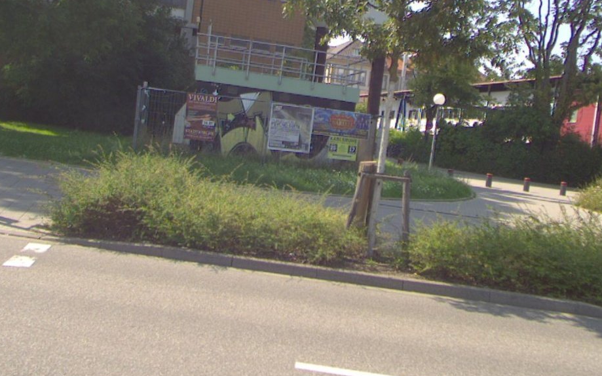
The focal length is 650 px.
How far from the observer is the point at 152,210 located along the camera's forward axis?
7954 millimetres

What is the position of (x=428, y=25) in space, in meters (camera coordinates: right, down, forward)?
(1.52, -1.86, 7.66)

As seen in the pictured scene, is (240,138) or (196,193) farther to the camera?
(240,138)

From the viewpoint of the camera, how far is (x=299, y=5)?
27.3 ft

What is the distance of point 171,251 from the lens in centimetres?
765

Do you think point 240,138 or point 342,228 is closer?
point 342,228

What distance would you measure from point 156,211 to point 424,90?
1653 inches

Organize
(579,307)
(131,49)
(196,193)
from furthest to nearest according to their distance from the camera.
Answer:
(131,49) > (196,193) > (579,307)

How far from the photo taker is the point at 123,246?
25.2 ft

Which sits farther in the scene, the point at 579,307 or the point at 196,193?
the point at 196,193

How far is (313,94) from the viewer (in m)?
18.5

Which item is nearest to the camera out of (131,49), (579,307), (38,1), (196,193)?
(579,307)

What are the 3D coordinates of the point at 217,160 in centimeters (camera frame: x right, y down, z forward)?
(-225, -73, 1714)

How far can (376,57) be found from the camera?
819 cm

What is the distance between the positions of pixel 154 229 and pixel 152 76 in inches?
728

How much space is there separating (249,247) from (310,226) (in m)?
0.90

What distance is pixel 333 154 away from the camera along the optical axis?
58.6ft

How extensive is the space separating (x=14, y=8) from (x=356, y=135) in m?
9.97

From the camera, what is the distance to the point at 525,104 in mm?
40049

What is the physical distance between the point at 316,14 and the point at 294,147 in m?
9.65

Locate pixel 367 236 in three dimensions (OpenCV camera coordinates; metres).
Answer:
(0.88, 0.62, 8.68)

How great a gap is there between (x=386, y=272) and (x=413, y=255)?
0.43 metres

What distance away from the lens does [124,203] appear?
795cm
